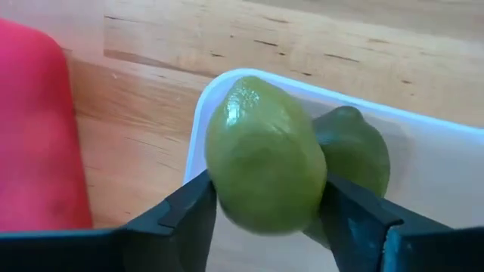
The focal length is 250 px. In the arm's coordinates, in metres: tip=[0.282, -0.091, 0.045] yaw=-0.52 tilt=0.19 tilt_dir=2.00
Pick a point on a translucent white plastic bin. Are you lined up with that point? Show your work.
Translucent white plastic bin: at (446, 178)
Spot straight below the gripper: (270, 178)
Gap right in the picture ≈ 0.107 m
Gap up in the picture ≈ -0.017 m
Picture right, in the arm's axes = (cos(yaw), sin(yaw)) = (cos(-0.52), sin(-0.52)) = (0.868, -0.497)
Picture up, in the arm's axes = (-sin(yaw), cos(yaw)) = (0.497, 0.868)
Move = gap right · picture right + gap up · picture up = 0.107 · (0.868, -0.497) + (-0.017) · (0.497, 0.868) = (0.084, -0.068) m
New position = tip + move = (0.282, -0.091) + (0.084, -0.068) = (0.366, -0.159) m
Length of the move = √(0.084² + (-0.068)²) = 0.108 m
Lined up (within 0.02 m)? 0.108 ≥ 0.02, so no
